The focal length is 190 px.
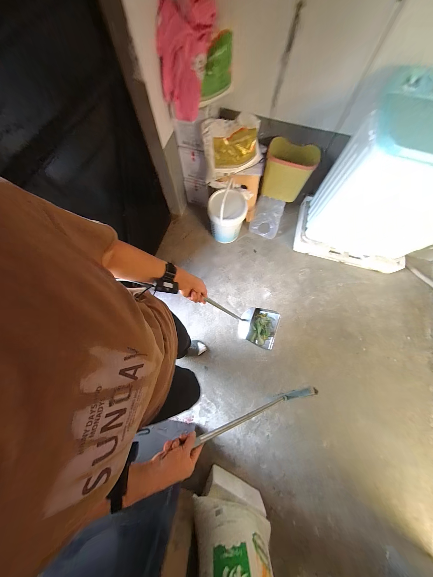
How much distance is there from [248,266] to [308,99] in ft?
3.86

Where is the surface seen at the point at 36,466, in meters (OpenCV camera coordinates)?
(-0.164, 0.163, 0.171)

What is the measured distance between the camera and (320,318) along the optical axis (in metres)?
1.55

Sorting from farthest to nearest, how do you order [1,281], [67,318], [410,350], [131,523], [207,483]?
[410,350] → [207,483] → [131,523] → [67,318] → [1,281]

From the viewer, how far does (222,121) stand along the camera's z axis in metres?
1.16

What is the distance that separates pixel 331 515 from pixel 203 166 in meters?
2.53

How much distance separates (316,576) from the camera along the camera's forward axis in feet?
3.78

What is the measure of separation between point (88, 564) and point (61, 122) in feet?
4.94

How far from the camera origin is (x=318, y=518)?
113.1 cm

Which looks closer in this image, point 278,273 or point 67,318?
point 67,318

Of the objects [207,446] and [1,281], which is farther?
[207,446]

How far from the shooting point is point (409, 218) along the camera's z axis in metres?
1.27

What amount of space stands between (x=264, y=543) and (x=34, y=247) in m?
1.51

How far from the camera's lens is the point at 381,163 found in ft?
3.39

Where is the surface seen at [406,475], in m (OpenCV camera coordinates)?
(1.268, 1.246, 1.251)

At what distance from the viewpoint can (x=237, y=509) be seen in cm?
97.6

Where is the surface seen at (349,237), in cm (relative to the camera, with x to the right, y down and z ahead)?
(108.2, -41.2, 152.7)

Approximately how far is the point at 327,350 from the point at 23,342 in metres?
1.69

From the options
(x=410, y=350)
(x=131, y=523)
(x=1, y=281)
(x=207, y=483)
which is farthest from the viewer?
(x=410, y=350)

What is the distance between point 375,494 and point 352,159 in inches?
81.11

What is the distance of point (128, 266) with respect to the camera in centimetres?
48.7

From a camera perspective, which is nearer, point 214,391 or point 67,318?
point 67,318

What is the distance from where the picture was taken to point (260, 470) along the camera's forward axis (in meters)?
1.25
